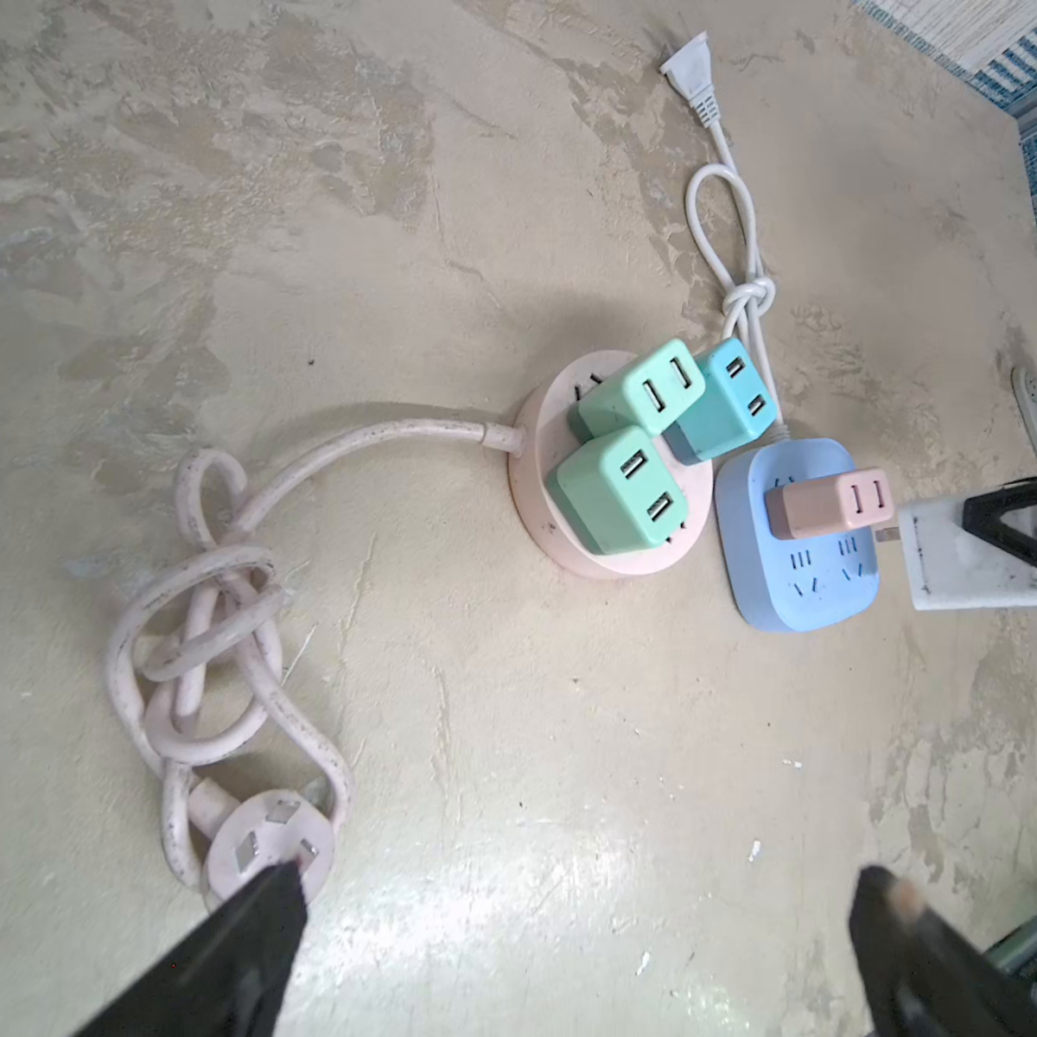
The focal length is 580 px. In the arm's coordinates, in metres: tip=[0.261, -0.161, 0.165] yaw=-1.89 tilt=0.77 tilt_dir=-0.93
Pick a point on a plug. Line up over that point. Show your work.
Plug: pixel (267, 844)
Where the gripper would land: (377, 693)
Offset right in the picture ≈ -0.037 m
Offset up in the picture ≈ -0.038 m
Picture right, in the arm's axes = (cos(yaw), sin(yaw)) = (cos(-1.89), sin(-1.89)) = (-0.314, -0.949)
Picture up, in the arm's axes = (-sin(yaw), cos(yaw)) = (0.949, -0.314)
Move = offset right × picture right + offset up × picture up = -0.037 × (-0.314, -0.949) + (-0.038) × (0.949, -0.314) = (-0.024, 0.047) m
Target = tip + move = (0.261, -0.161) + (-0.024, 0.047) = (0.237, -0.114) m
Length of the move = √((-0.024)² + 0.047²) = 0.053 m
Lined up before the move (within 0.02 m)? 0.053 ≥ 0.02, so no
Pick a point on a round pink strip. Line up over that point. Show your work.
Round pink strip: pixel (555, 516)
Where the gripper would land: (377, 693)
Offset right in the picture ≈ 0.064 m
Offset up in the picture ≈ 0.067 m
Picture right, in the arm's axes = (cos(yaw), sin(yaw)) = (cos(-1.89), sin(-1.89)) = (-0.314, -0.949)
Picture up, in the arm's axes = (-sin(yaw), cos(yaw)) = (0.949, -0.314)
Move = offset right × picture right + offset up × picture up = 0.064 × (-0.314, -0.949) + 0.067 × (0.949, -0.314) = (0.043, -0.082) m
Target = tip + move = (0.261, -0.161) + (0.043, -0.082) = (0.304, -0.243) m
Length of the move = √(0.043² + (-0.082)²) = 0.093 m
Lined up before the move (within 0.02 m)? 0.093 ≥ 0.02, so no
